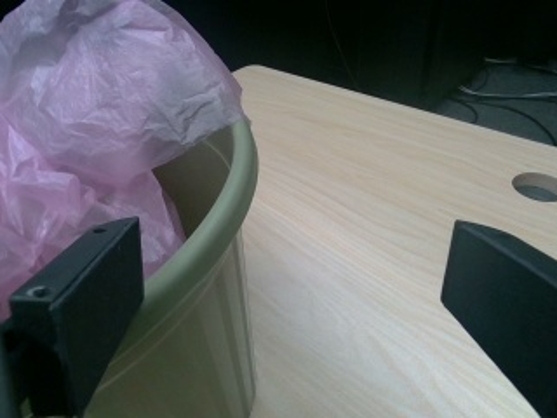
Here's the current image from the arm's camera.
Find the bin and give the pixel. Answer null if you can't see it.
(209, 262)
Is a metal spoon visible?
no
